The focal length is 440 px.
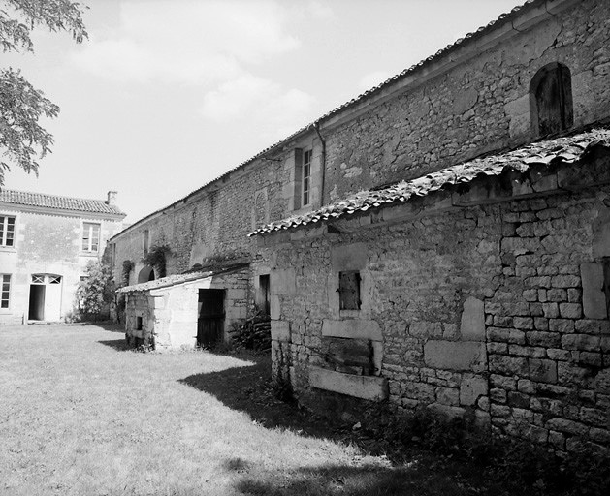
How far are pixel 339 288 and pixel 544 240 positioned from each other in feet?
8.60

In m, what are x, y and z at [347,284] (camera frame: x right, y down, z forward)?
(0.56, 0.48, 5.75)

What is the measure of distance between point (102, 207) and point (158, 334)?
18.0 m

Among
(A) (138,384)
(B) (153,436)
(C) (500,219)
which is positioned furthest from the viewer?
(A) (138,384)

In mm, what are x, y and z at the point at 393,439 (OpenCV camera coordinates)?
(936, 2031, 4633)

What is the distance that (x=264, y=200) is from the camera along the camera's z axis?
12562mm

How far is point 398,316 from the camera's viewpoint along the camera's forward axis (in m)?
5.03

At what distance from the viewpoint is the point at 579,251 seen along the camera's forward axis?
12.0ft

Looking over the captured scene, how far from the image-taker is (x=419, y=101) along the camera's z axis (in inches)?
307

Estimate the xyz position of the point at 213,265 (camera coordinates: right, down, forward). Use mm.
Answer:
(-3007, 592, 14414)

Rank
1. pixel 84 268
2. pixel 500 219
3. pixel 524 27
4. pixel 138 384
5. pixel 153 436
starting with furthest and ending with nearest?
pixel 84 268
pixel 138 384
pixel 524 27
pixel 153 436
pixel 500 219

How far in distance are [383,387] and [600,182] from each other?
3.02 meters

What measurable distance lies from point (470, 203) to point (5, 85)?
6076 mm

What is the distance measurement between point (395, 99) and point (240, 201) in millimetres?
6805

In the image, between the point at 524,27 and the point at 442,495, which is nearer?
the point at 442,495

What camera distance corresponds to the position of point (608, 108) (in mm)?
5348

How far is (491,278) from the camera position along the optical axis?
421 cm

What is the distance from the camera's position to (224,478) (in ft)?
12.9

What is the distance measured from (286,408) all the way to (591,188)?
462 cm

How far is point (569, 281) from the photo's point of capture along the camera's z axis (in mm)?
3693

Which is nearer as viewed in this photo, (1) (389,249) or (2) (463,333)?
(2) (463,333)

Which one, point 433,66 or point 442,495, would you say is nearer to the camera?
point 442,495

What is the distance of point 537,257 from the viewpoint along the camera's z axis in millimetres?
3900
